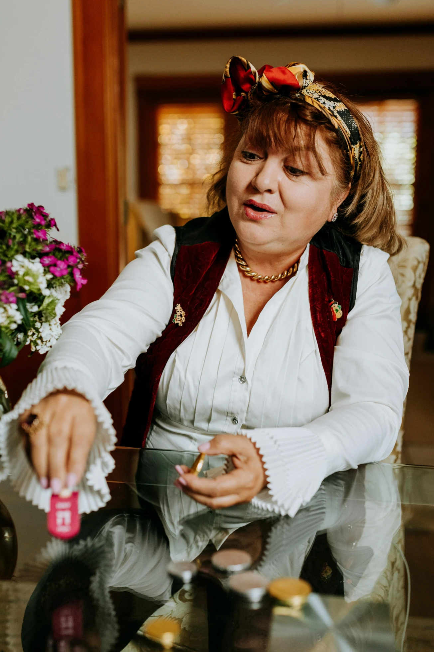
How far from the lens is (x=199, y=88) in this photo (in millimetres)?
6924

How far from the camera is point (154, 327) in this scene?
125cm

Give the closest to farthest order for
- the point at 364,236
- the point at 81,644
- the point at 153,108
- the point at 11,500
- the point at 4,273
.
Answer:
1. the point at 81,644
2. the point at 4,273
3. the point at 11,500
4. the point at 364,236
5. the point at 153,108

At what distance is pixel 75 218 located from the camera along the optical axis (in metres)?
2.37

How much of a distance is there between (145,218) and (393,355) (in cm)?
396

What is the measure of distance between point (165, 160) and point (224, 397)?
6232 millimetres

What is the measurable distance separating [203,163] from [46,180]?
16.0ft

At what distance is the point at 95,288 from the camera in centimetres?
241

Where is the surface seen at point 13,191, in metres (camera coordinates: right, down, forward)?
(-0.78, -0.51, 2.35)

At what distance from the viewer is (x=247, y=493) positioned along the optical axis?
0.85 metres

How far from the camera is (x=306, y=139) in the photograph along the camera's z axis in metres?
1.17

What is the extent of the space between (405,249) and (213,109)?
5856 mm

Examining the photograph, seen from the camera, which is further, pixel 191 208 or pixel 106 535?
pixel 191 208

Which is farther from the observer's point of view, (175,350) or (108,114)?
(108,114)

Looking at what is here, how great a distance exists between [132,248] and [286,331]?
9.78 feet

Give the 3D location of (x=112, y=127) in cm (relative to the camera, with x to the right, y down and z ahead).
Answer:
(-40, -75, 234)

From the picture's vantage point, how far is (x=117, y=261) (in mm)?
2456

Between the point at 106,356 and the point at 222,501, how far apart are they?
352 millimetres

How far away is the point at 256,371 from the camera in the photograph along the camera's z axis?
1239mm

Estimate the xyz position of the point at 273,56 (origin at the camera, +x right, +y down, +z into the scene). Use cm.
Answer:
(61, -291, 673)

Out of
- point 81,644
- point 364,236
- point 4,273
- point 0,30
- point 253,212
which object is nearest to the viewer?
point 81,644

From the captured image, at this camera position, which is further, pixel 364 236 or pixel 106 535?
pixel 364 236

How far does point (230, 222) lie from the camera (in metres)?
1.37
